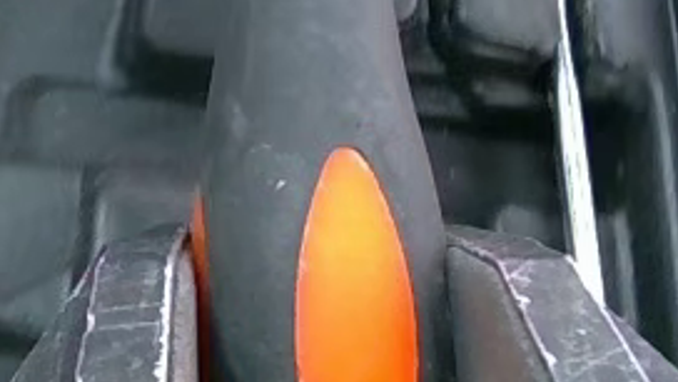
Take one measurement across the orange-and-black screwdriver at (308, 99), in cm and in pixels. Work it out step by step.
Real size ≈ 1.8 cm
Edge pixels: (210, 105), (409, 93)
Apparent size = √((409 - 210)² + (105 - 93)²) = 199 px
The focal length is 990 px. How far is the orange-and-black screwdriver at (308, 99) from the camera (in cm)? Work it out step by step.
Depth = focal length × real size / apparent size = 990 × 1.8 / 199 = 9.0 cm
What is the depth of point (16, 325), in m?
0.126
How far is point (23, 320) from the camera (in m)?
0.126
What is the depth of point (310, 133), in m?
0.086
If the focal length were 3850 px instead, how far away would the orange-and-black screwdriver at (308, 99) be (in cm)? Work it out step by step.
Depth = focal length × real size / apparent size = 3850 × 1.8 / 199 = 34.8 cm
